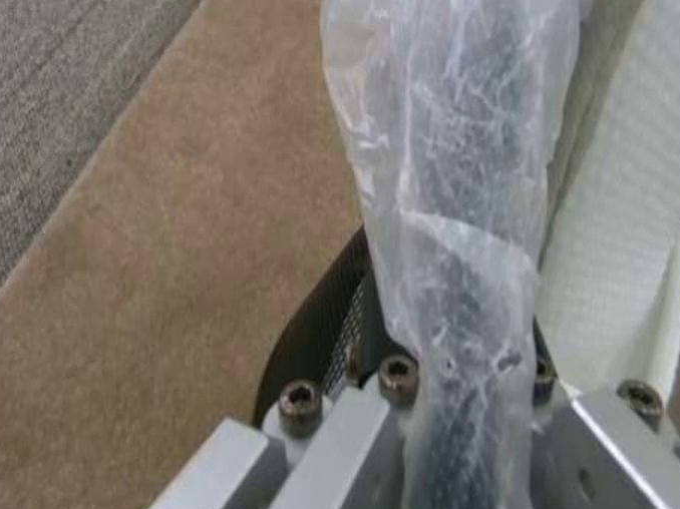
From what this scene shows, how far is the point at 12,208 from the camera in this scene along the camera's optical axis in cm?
44.2

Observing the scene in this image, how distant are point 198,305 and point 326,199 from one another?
149mm

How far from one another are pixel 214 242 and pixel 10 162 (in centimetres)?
19.0

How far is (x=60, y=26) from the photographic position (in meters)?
0.558

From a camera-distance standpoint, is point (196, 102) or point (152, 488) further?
point (196, 102)

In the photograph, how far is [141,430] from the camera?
364 mm

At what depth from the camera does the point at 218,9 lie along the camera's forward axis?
618 mm

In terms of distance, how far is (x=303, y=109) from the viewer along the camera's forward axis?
0.556 meters

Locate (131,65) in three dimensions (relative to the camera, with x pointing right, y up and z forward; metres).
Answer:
(-0.223, 0.153, 0.548)

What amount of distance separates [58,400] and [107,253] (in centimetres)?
10.1

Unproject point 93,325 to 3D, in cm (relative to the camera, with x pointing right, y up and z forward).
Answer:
(-19.0, -4.1, 39.7)

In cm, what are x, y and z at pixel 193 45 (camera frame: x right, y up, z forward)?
(-16.7, 18.1, 57.9)

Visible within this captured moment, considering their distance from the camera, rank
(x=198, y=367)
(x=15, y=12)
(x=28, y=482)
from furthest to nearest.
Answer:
1. (x=15, y=12)
2. (x=198, y=367)
3. (x=28, y=482)

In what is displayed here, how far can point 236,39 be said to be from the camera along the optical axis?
0.596 meters

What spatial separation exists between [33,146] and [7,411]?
0.203 m

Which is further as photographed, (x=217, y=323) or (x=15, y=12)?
(x=15, y=12)

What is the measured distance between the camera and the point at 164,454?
0.358 metres

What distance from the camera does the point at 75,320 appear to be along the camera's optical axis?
0.396m

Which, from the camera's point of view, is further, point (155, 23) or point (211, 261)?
point (155, 23)

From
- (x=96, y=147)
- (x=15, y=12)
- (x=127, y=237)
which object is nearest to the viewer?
(x=127, y=237)

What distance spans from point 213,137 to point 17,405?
0.810 feet

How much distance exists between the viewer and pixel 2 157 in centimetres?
46.5

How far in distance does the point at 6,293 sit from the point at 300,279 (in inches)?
8.90
